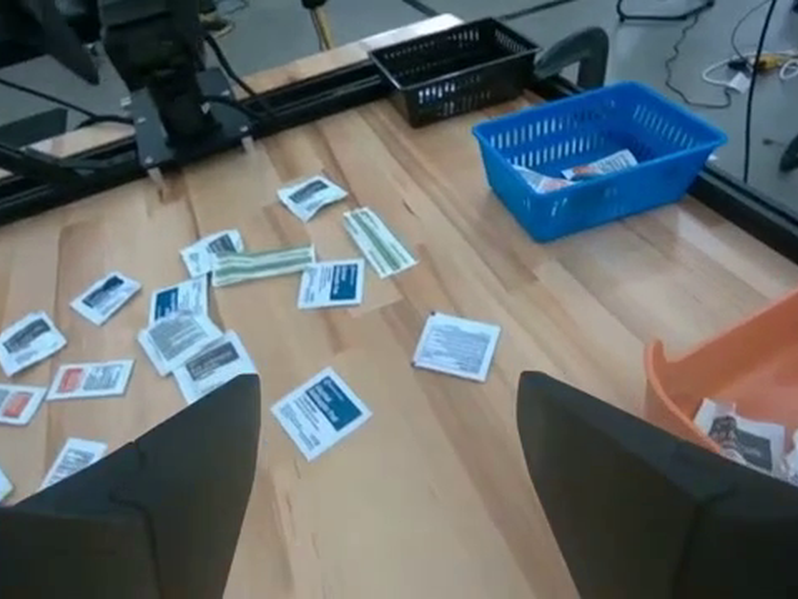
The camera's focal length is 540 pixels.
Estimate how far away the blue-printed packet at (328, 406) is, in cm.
34.8
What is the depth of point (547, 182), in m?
0.453
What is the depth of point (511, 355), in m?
0.355
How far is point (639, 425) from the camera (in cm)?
8.0
